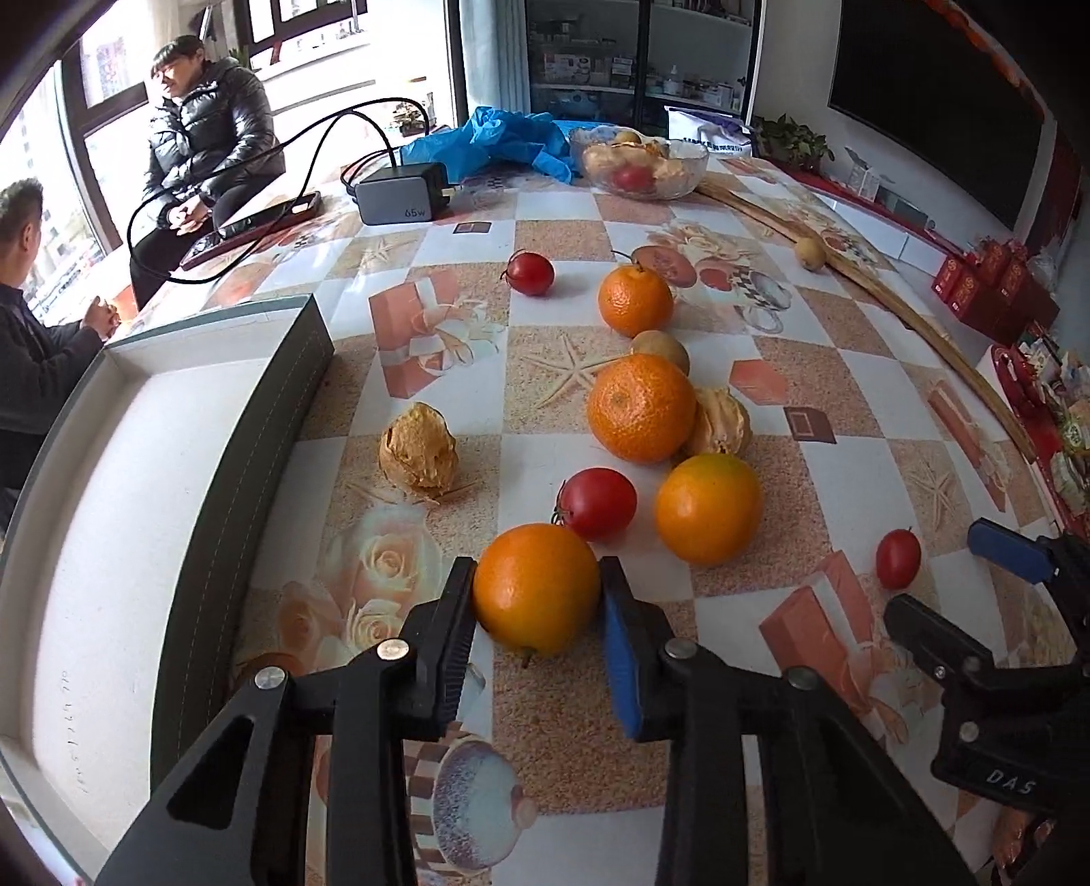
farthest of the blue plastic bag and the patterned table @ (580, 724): blue plastic bag
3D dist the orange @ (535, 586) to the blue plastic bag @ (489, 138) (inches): 14.5
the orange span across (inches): 1.3
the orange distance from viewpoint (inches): 3.8
